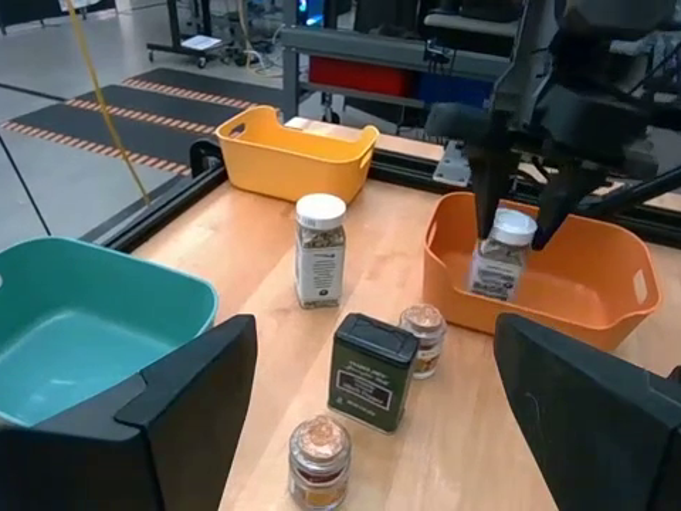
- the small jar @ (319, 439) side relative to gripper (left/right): left
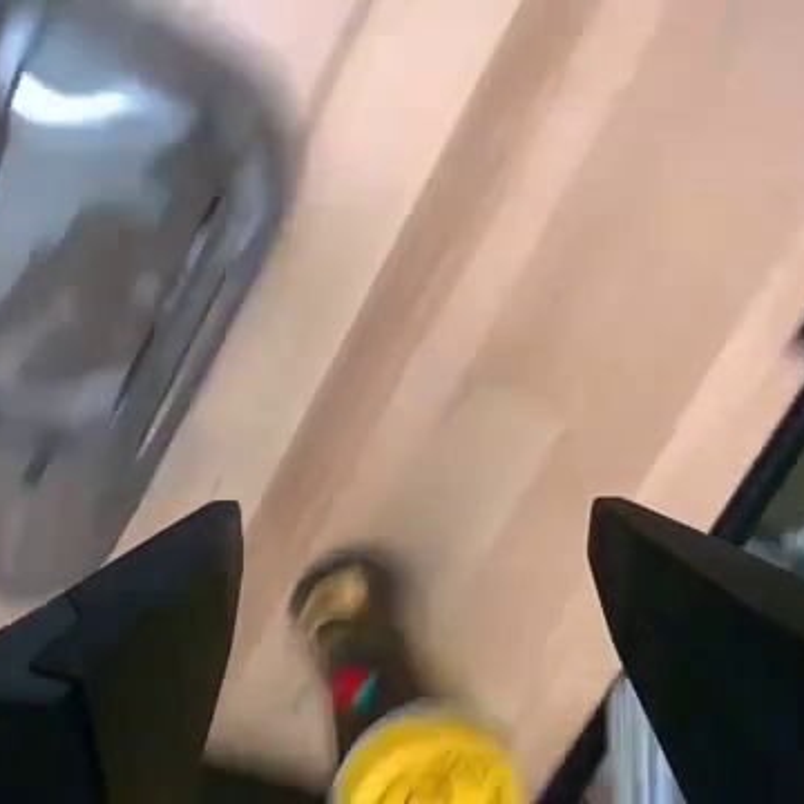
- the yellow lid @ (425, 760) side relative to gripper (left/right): right
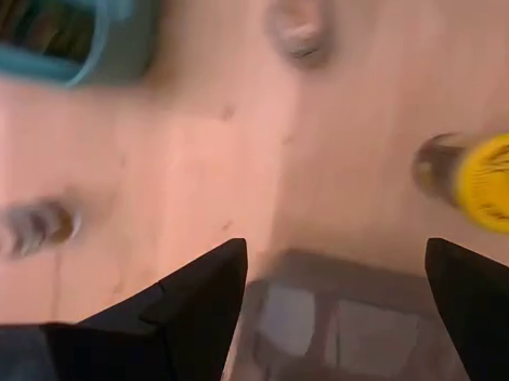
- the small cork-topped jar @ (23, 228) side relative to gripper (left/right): left
